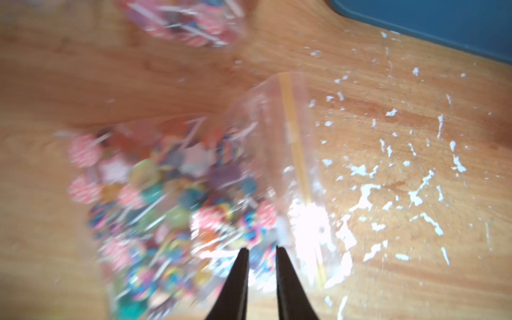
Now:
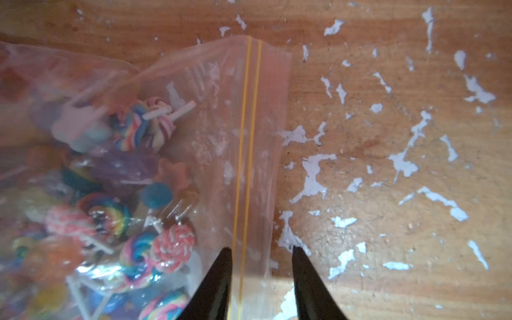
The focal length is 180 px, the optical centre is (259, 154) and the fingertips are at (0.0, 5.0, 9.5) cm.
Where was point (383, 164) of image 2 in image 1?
[404, 196]
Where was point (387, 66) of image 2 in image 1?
[415, 141]
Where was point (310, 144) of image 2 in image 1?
[367, 177]
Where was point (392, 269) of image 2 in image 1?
[399, 259]
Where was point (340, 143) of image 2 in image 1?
[384, 179]
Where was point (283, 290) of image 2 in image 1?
[335, 264]
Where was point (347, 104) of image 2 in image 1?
[391, 157]
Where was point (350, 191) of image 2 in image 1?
[384, 208]
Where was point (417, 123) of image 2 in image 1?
[426, 176]
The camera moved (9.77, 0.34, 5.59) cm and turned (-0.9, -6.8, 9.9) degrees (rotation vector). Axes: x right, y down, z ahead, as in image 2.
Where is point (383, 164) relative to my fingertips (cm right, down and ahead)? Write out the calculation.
Same point in image 1: (404, 196)
Lens distortion: small
Without the rotation = (404, 196) rotated by (0.9, 6.8, -9.9) degrees = (448, 167)
Disparity in x = 448 - 383 = 65 px
Pixels from centre = 448 - 259 = 189 px
Depth = (focal length * move right - pixels from centre * move ahead) / disparity = (180 * 9.77 - 189 * 5.59) / 65 = (1758.6 - 1056.51) / 65 = 702.09 / 65 = 10.8 cm
Right of the camera = (x - centre x) * depth / focal length = (383 - 259) * 10.8 / 180 = 7.4 cm
Down from the camera = (y - centre y) * depth / focal length = (164 - 154) * 10.8 / 180 = 0.6 cm
From the fingertips = (right, down, depth) - fingertips = (7.4, 0.6, 10.8) - (0.0, 5.0, 9.5) = (7.4, -4.4, 1.3) cm
Between the fingers? no
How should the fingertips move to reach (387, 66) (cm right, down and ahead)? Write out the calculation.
Same point in image 1: (415, 141)
Lens distortion: small
Without the rotation = (415, 141) rotated by (0.9, 6.8, -9.9) degrees = (452, 104)
Disparity in x = 452 - 387 = 65 px
Pixels from centre = 452 - 259 = 193 px
Depth = (focal length * move right - pixels from centre * move ahead) / disparity = (180 * 9.77 - 193 * 5.59) / 65 = (1758.6 - 1078.87) / 65 = 679.73 / 65 = 10.5 cm
Right of the camera ~ 7.5 cm
Down from the camera ~ -4.8 cm
From the fingertips = (right, down, depth) - fingertips = (7.5, -4.8, 10.5) - (0.0, 5.0, 9.5) = (7.5, -9.8, 1.0) cm
Between the fingers? no
